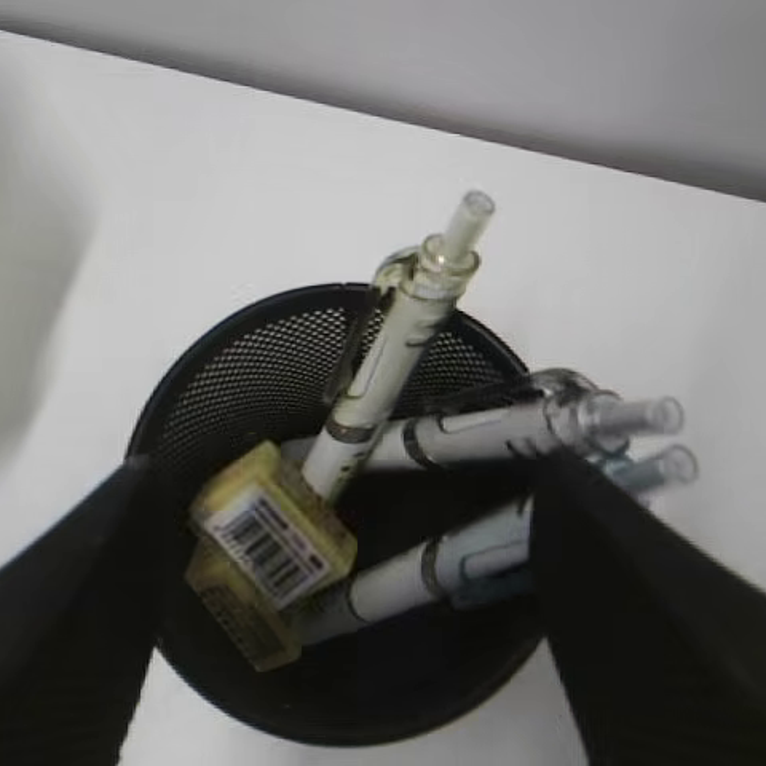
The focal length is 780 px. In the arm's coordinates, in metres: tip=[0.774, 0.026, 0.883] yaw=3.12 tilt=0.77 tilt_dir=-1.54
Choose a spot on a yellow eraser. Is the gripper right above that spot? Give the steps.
Yellow eraser: at (265, 529)
Spot straight below the gripper: (360, 549)
Error right in the picture ≈ -0.020 m
Error up in the picture ≈ 0.005 m
Picture right, in the arm's axes = (cos(yaw), sin(yaw)) = (cos(3.12), sin(3.12)) = (-1.000, 0.022)
Picture up, in the arm's axes = (-sin(yaw), cos(yaw)) = (-0.022, -1.000)
Move = error right * picture right + error up * picture up = -0.020 * (-1.000, 0.022) + 0.005 * (-0.022, -1.000) = (0.020, -0.005) m
Goal = tip + move = (0.774, 0.026) + (0.020, -0.005) = (0.794, 0.021) m
Length of the move = sqrt(0.020^2 + (-0.005)^2) = 0.021 m
Lined up (within 0.02 m)? 0.021 >= 0.02, so no
